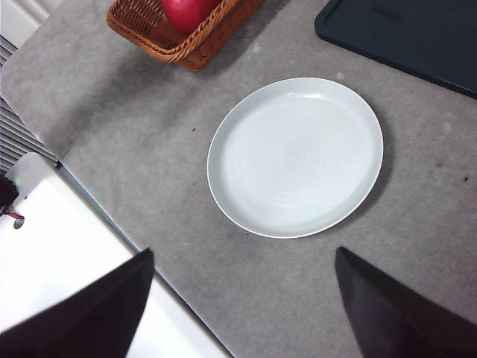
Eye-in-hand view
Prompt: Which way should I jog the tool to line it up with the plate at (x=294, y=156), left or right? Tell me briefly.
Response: I'm going with right.

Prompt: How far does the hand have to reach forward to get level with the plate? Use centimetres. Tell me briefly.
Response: Still 24.2 centimeters.

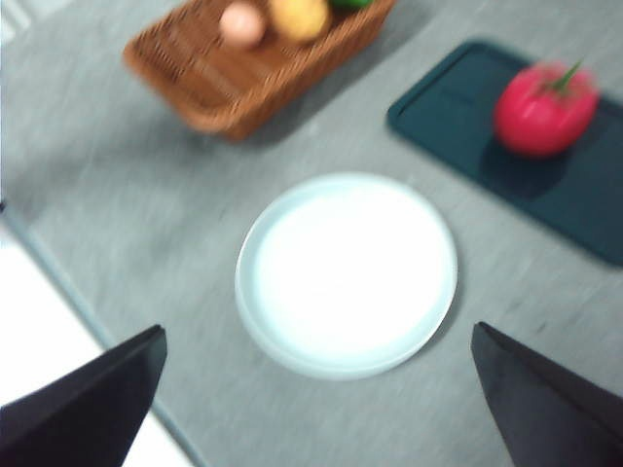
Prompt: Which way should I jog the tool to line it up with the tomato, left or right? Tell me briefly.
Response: I'm going with right.

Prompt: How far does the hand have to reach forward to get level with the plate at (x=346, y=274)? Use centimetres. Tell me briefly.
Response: Still 24.1 centimeters.

